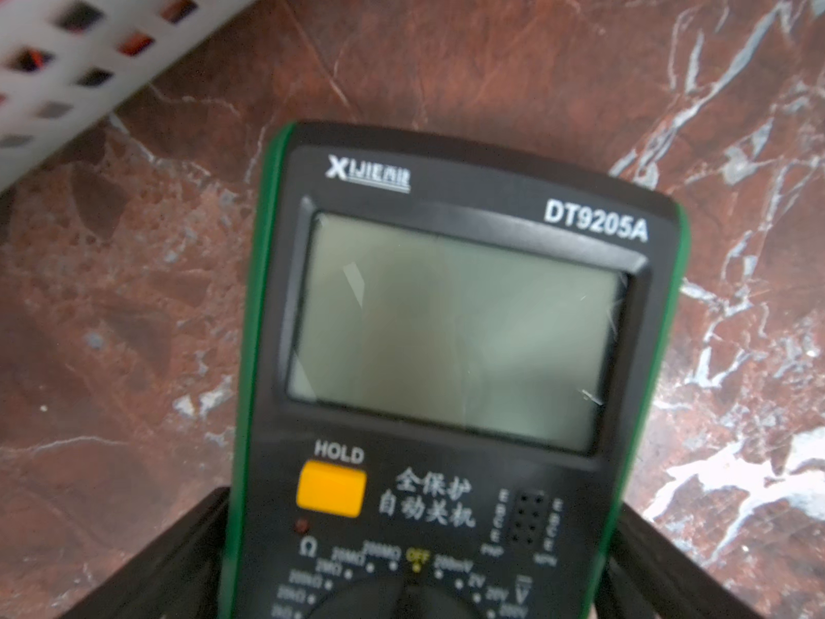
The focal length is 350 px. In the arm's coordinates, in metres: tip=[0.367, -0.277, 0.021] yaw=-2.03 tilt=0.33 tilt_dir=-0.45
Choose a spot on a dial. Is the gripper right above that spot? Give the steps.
Dial: at (392, 596)
Going straight down, the gripper lands at: (409, 504)
Error right in the picture: about -0.003 m
Error up in the picture: about 0.002 m
Picture right, in the arm's axes = (cos(yaw), sin(yaw)) = (cos(-2.03), sin(-2.03)) = (-0.443, -0.896)
Picture up, in the arm's axes = (-sin(yaw), cos(yaw)) = (0.896, -0.443)
Move = error right * picture right + error up * picture up = -0.003 * (-0.443, -0.896) + 0.002 * (0.896, -0.443) = (0.003, 0.002) m
New position = tip + move = (0.367, -0.277) + (0.003, 0.002) = (0.370, -0.275) m
Length of the move = sqrt(0.003^2 + 0.002^2) = 0.004 m
Lined up (within 0.02 m)? 0.004 < 0.02, so yes
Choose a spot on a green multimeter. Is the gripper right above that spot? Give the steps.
Green multimeter: at (464, 276)
Going straight down, the gripper lands at: (409, 504)
Error right in the picture: about 0.012 m
Error up in the picture: about 0.059 m
Picture right, in the arm's axes = (cos(yaw), sin(yaw)) = (cos(-2.03), sin(-2.03)) = (-0.443, -0.896)
Picture up, in the arm's axes = (-sin(yaw), cos(yaw)) = (0.896, -0.443)
Move = error right * picture right + error up * picture up = 0.012 * (-0.443, -0.896) + 0.059 * (0.896, -0.443) = (0.048, -0.037) m
New position = tip + move = (0.367, -0.277) + (0.048, -0.037) = (0.415, -0.314) m
Length of the move = sqrt(0.048^2 + (-0.037)^2) = 0.061 m
Lined up (within 0.02 m)? 0.061 >= 0.02, so no
